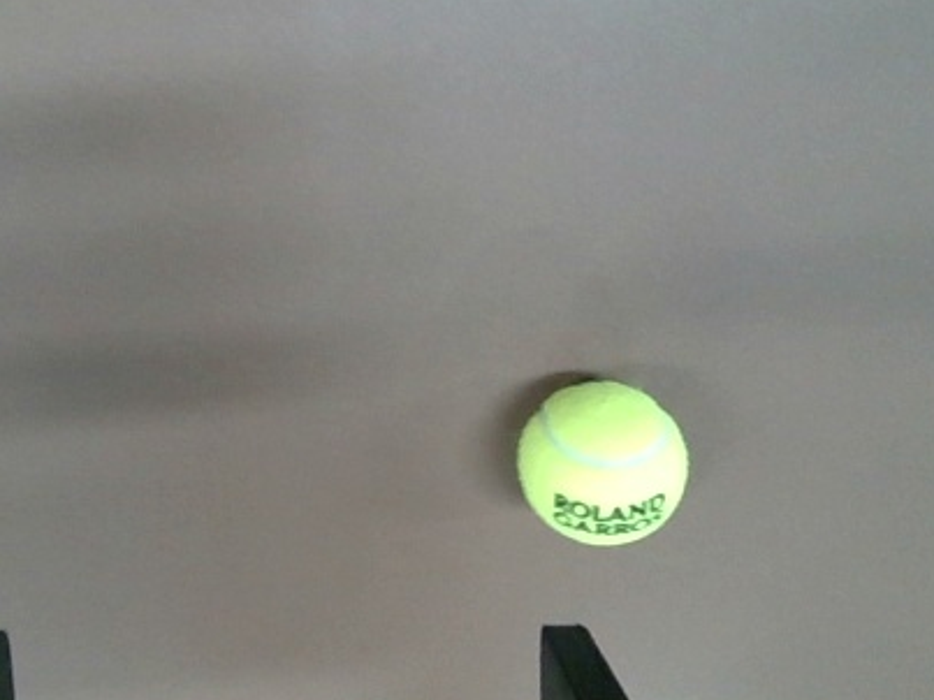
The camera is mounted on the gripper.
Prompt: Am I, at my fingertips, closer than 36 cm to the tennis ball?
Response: Yes.

